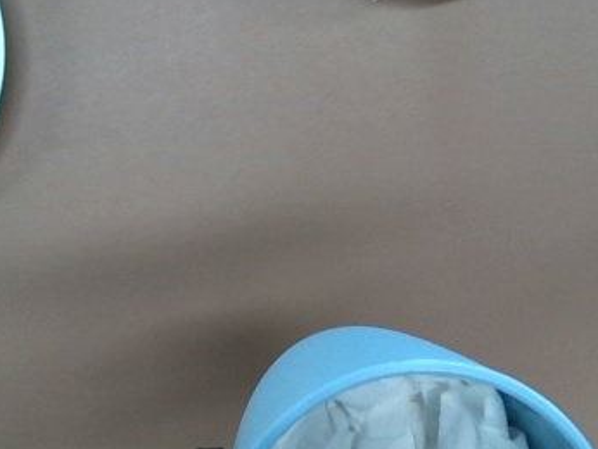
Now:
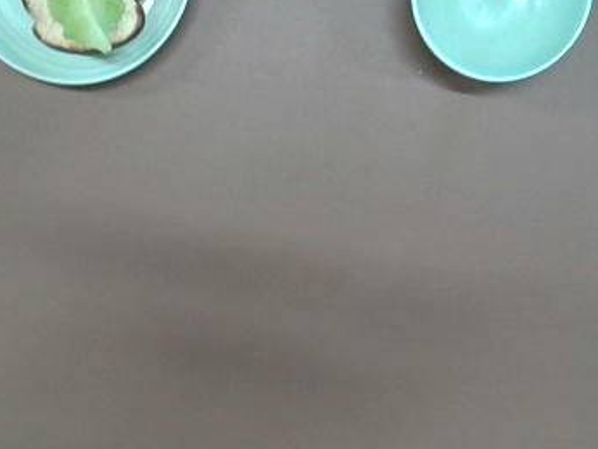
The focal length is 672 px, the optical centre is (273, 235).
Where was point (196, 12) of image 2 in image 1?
[26, 45]
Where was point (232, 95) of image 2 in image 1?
[131, 140]
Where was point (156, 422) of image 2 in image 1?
out of view
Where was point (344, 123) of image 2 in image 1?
[303, 112]
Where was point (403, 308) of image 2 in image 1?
[483, 321]
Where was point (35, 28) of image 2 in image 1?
out of view
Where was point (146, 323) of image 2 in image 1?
out of view
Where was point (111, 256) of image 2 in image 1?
[62, 434]
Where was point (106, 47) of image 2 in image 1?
out of view
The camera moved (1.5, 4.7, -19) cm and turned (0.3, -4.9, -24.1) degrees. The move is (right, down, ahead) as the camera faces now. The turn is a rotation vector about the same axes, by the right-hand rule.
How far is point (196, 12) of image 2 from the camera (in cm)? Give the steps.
Same point in image 1: (26, 45)
Lens distortion: small
With the camera's turn undone = (26, 45) rotated by (-0.3, 4.9, 24.1) degrees = (183, -18)
Disparity in y = -18 - 12 = -30 px
Pixels from centre = -18 - 235 = -253 px
Depth = (focal length × move down - pixels from centre × move ahead) / disparity = (672 × 4.7 - (-253) × (-19)) / (-30) = (3158.4 - 4807) / (-30) = -1648.6 / (-30) = 55.0 cm
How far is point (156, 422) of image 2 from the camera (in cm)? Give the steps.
Same point in image 1: out of view, so can't triangulate
Estimated depth ≈ 61.4 cm
